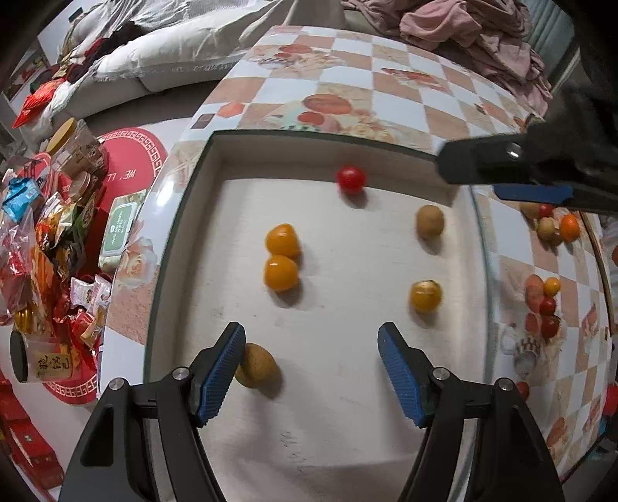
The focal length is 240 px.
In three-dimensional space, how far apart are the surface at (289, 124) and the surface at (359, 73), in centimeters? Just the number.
15.2
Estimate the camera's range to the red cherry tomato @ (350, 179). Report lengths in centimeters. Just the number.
16.5
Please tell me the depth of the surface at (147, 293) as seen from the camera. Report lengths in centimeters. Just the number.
15.1
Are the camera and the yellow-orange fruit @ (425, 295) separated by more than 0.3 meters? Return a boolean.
false
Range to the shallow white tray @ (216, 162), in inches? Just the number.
6.8
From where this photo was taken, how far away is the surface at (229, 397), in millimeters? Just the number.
129
